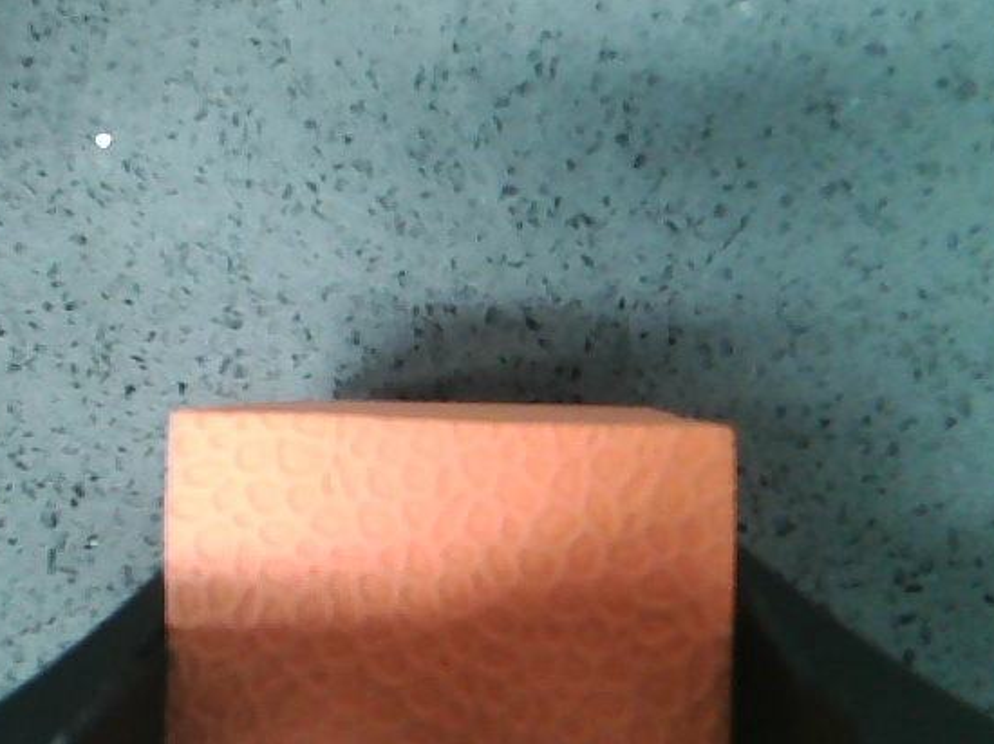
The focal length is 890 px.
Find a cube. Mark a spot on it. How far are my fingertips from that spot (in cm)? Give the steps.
Where the fingertips would meet: at (456, 595), depth ≈ 11.7 cm
Cube: at (449, 598), depth ≈ 8.8 cm
Ahead = object depth − fingertip depth = 8.8 − 11.7 = -2.9 cm
Right of the fingertips ≈ -0.1 cm
Down from the fingertips ≈ -0.8 cm
Straight-line distance = √(ahead² + right² + down²) = √((-2.9)² + (-0.1)² + (-0.8)²) = 3.0 cm
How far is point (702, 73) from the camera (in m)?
0.162
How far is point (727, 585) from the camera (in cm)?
9.1
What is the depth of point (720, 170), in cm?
16.0
